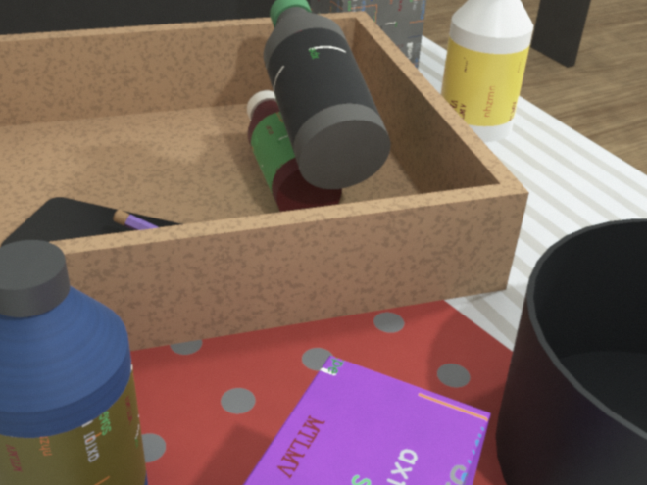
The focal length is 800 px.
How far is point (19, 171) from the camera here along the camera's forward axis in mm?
604

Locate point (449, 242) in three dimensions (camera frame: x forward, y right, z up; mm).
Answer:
(483, 76, 0)

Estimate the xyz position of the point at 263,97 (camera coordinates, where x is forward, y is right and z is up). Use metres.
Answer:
(0.638, -0.048, 0.115)

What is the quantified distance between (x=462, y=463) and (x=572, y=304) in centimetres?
18.8

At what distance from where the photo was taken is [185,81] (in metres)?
0.683

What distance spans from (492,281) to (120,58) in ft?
1.162

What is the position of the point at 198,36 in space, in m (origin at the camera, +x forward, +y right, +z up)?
(0.664, -0.103, 0.170)

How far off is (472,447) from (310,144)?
0.825 feet

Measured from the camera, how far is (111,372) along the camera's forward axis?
1.017 ft

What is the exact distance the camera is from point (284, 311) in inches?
18.77

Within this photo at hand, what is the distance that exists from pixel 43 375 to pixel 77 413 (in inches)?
0.81

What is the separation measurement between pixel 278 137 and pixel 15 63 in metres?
0.229

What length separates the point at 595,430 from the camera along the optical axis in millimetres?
320

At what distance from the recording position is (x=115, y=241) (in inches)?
16.53

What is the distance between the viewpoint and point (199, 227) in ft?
1.422

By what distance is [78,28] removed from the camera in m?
0.951

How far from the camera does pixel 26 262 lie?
29.6cm
